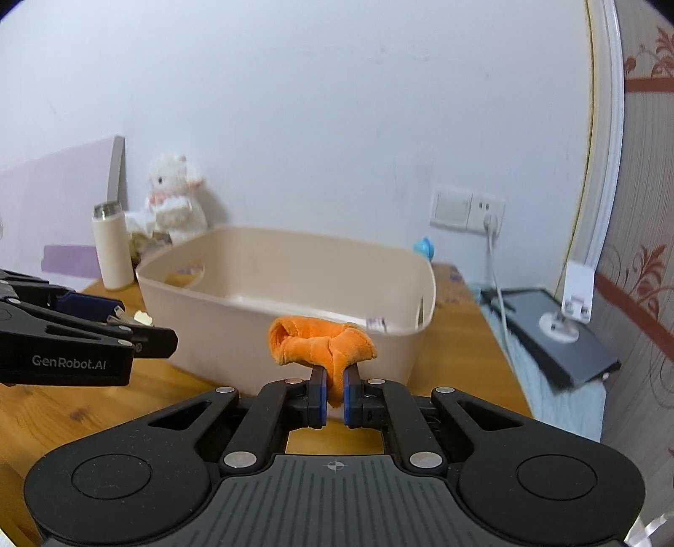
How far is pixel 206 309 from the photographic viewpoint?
24.8 cm

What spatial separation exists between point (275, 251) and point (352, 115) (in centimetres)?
36.9

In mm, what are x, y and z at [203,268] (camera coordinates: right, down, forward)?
(-185, -39, 410)

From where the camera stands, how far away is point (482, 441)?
0.061 metres

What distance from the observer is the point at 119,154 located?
0.620 metres

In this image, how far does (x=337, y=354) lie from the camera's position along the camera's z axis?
13.0 cm

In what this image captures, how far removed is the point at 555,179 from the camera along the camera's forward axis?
0.586 metres

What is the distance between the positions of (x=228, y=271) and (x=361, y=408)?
15.84 inches

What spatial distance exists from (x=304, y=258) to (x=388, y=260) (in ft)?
0.377

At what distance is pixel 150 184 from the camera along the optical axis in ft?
1.877

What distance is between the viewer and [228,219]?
71.2 centimetres

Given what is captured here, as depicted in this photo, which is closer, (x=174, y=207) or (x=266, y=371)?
(x=266, y=371)

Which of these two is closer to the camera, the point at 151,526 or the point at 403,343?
the point at 151,526

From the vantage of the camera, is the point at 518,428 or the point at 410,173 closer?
the point at 518,428

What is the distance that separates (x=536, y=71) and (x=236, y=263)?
766 mm

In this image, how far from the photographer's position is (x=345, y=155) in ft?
2.048

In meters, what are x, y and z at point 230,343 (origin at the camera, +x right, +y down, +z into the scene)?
(-0.093, 0.042, 0.263)

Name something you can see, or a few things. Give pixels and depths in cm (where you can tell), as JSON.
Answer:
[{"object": "bin", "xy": [211, 332], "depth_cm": 26.3}, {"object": "dark tablet", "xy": [535, 335], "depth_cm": 52.2}, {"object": "cable", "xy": [501, 303]}, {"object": "orange cloth scrunchie", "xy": [322, 345], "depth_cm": 13.4}, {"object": "white phone stand", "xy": [573, 294], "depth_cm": 47.4}]
